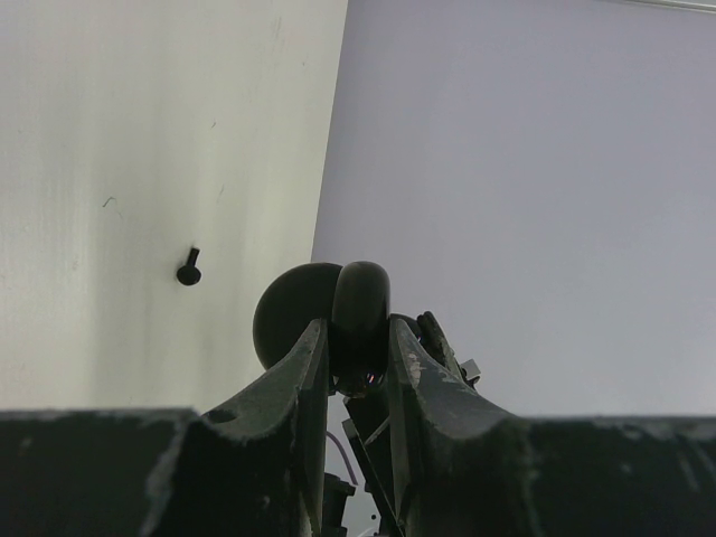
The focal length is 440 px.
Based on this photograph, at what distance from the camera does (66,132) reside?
0.20m

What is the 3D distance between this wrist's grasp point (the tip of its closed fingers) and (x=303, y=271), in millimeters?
29

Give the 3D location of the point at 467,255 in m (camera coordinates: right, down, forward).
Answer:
(0.178, -0.021, 0.764)

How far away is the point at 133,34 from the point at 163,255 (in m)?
0.14

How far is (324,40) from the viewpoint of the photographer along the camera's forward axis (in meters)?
0.58

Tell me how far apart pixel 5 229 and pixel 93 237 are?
0.05 metres

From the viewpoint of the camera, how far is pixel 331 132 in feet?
2.50

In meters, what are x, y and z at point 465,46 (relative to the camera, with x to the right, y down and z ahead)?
(0.164, -0.359, 0.704)

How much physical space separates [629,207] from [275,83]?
59.1 cm

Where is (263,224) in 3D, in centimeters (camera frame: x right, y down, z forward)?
(-11.2, -4.8, 48.2)

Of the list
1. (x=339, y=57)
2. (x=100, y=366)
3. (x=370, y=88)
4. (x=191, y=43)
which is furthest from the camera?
(x=370, y=88)

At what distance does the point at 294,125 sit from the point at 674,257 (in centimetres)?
63.5

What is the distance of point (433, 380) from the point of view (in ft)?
0.30

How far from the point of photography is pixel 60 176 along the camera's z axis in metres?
0.20

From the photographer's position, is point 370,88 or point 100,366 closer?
point 100,366

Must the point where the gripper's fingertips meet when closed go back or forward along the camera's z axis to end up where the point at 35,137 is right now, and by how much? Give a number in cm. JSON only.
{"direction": "forward", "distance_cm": 3.3}

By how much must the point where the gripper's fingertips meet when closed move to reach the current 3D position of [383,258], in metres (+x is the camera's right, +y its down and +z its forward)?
(0.035, -0.034, 0.640)

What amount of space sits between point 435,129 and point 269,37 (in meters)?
0.40

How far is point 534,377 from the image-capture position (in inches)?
30.67

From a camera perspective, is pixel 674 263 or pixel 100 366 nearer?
pixel 100 366

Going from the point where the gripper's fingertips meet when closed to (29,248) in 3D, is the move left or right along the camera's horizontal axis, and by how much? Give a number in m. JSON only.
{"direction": "left", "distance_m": 0.146}

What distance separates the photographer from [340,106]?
0.75 metres

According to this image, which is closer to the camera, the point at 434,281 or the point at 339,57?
the point at 339,57

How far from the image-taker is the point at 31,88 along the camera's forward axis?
0.18m

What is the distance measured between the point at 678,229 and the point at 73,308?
32.05 inches

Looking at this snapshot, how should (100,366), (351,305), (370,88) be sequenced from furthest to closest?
(370,88), (100,366), (351,305)

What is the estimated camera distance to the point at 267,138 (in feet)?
1.47
